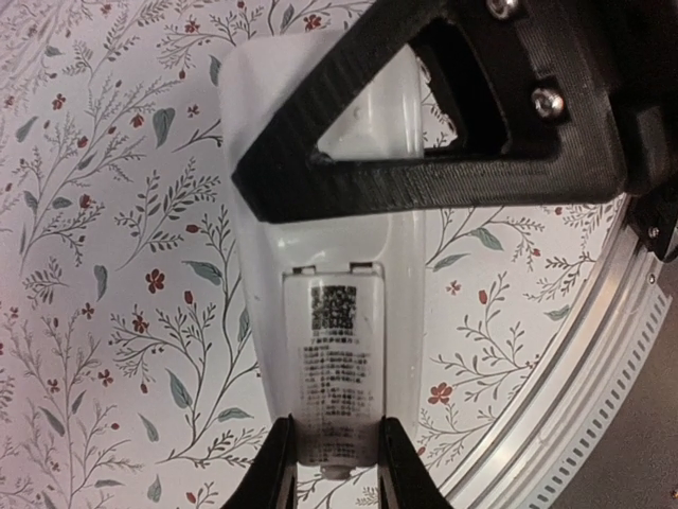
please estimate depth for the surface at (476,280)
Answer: 257 mm
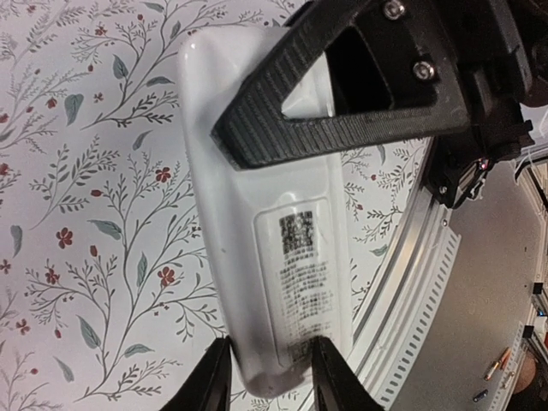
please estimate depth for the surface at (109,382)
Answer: 193 mm
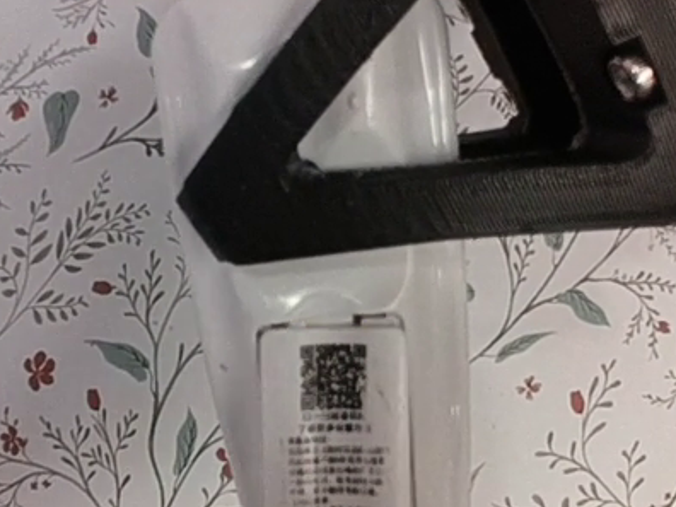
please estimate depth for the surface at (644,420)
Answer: 246 mm
